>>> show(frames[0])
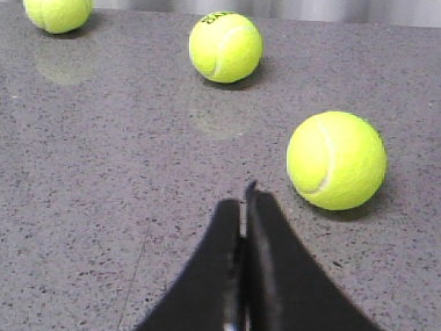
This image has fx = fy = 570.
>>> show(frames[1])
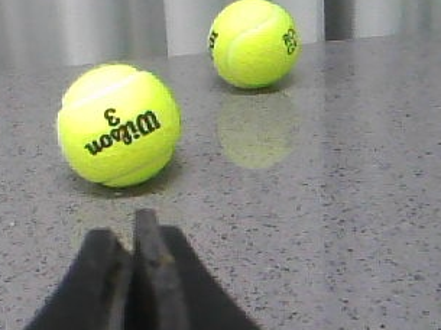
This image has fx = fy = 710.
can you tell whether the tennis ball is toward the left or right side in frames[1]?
Left.

